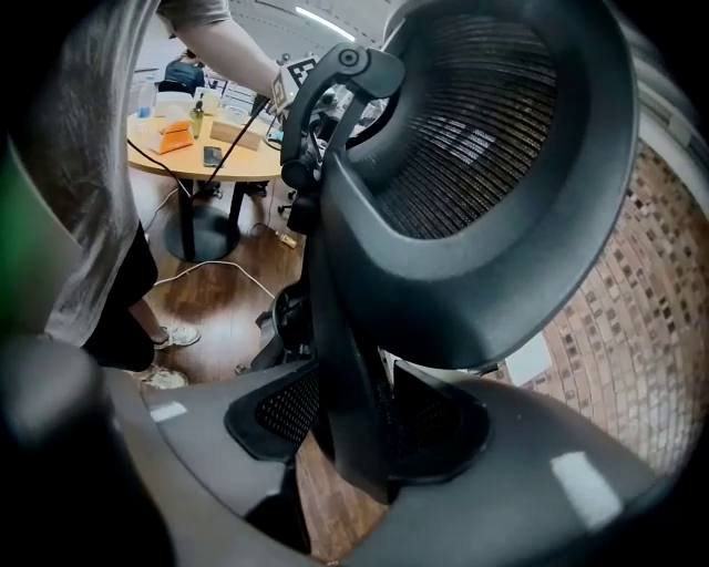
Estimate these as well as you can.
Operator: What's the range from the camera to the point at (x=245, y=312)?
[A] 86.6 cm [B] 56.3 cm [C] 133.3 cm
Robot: A
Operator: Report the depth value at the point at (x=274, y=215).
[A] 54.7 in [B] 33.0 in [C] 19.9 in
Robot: A
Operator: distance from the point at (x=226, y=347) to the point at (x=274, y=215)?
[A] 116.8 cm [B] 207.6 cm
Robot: A
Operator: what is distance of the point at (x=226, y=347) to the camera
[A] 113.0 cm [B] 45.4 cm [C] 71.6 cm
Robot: C
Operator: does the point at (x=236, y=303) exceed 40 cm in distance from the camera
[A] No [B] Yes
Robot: B
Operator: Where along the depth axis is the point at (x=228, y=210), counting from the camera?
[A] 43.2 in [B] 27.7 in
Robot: A
